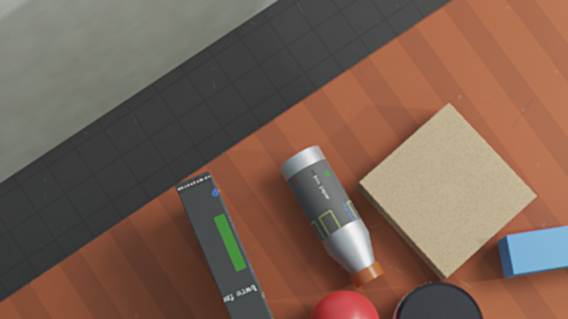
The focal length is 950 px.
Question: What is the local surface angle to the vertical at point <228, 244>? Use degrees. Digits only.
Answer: 90

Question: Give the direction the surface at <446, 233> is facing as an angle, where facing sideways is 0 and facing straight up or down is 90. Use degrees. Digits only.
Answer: 90

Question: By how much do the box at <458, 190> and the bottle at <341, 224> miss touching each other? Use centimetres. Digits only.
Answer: 1.5

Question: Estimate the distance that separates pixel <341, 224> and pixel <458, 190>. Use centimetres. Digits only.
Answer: 11.9

